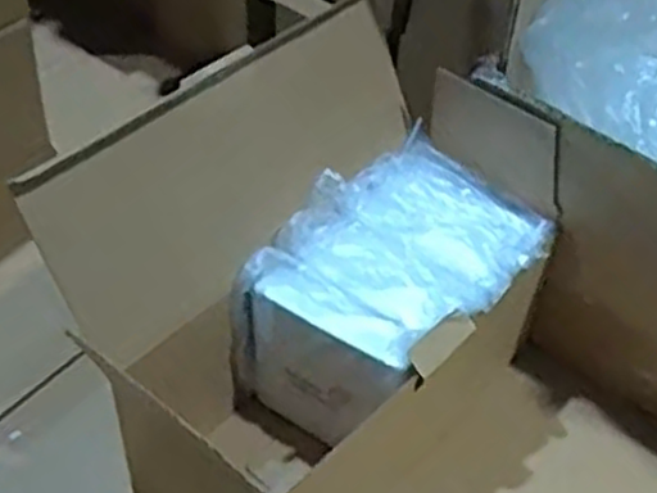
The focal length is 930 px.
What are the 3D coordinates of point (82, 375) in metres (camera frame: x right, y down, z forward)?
(-0.128, 0.068, 0.502)

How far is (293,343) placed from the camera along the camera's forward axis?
17.20 inches

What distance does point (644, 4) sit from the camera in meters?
0.506

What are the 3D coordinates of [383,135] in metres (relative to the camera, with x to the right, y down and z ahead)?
(0.028, -0.057, 0.481)

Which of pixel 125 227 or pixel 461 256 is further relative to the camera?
pixel 461 256

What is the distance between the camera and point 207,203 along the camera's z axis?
0.413 meters

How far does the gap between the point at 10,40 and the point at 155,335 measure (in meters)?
0.251

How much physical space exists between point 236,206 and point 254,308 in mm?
49

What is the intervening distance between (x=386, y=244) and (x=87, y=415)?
17.7cm

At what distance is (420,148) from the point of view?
49.5 centimetres

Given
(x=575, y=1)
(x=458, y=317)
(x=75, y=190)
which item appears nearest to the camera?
(x=75, y=190)

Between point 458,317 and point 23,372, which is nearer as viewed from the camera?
point 458,317

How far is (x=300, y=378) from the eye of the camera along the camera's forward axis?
45.0 cm

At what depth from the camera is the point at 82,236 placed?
0.371 meters

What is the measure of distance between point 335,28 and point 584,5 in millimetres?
128

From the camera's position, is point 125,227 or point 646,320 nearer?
point 125,227

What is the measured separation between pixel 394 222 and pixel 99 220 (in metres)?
0.144

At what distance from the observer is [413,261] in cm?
43.8

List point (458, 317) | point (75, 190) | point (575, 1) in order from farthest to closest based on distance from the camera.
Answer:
1. point (575, 1)
2. point (458, 317)
3. point (75, 190)

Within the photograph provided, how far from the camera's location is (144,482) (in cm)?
39.7

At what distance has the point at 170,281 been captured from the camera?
402 millimetres

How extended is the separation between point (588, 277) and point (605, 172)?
0.203 feet

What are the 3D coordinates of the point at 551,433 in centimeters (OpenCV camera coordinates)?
(11.8, 9.9, 48.6)
